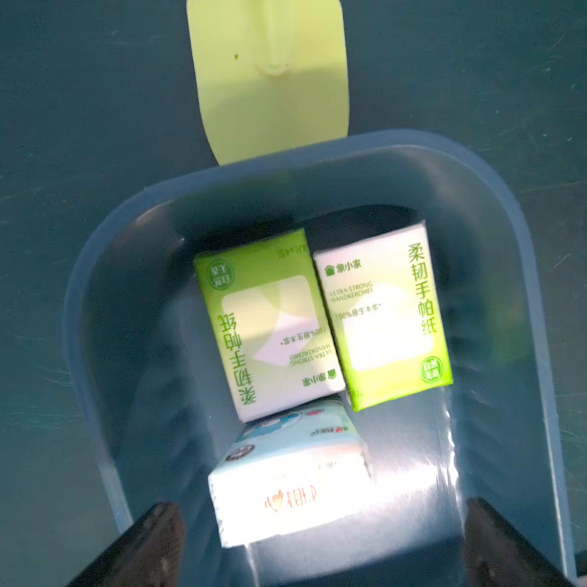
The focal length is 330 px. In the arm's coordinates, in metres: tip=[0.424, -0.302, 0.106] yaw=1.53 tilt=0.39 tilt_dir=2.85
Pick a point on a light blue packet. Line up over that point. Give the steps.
Light blue packet: at (291, 487)
Going straight down, the gripper lands at: (319, 464)
Offset right in the picture ≈ -0.009 m
Offset up in the picture ≈ -0.006 m
Picture right, in the arm's axes = (cos(yaw), sin(yaw)) = (cos(1.53), sin(1.53)) = (0.041, 0.999)
Picture up, in the arm's axes = (-sin(yaw), cos(yaw)) = (-0.999, 0.041)
Move = offset right × picture right + offset up × picture up = -0.009 × (0.041, 0.999) + (-0.006) × (-0.999, 0.041) = (0.006, -0.009) m
Target = tip + move = (0.424, -0.302) + (0.006, -0.009) = (0.430, -0.311) m
Length of the move = √(0.006² + (-0.009)²) = 0.011 m
Lined up to begin with (within 0.02 m)? 0.011 < 0.02, so yes
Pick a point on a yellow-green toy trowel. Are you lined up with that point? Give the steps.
Yellow-green toy trowel: at (271, 76)
Going straight down, the gripper lands at: (319, 464)
Offset right in the picture ≈ -0.016 m
Offset up in the picture ≈ 0.147 m
Picture right, in the arm's axes = (cos(yaw), sin(yaw)) = (cos(1.53), sin(1.53)) = (0.041, 0.999)
Picture up, in the arm's axes = (-sin(yaw), cos(yaw)) = (-0.999, 0.041)
Move = offset right × picture right + offset up × picture up = -0.016 × (0.041, 0.999) + 0.147 × (-0.999, 0.041) = (-0.148, -0.010) m
Target = tip + move = (0.424, -0.302) + (-0.148, -0.010) = (0.276, -0.312) m
Length of the move = √((-0.148)² + (-0.010)²) = 0.148 m
Lined up (within 0.02 m)? 0.148 ≥ 0.02, so no
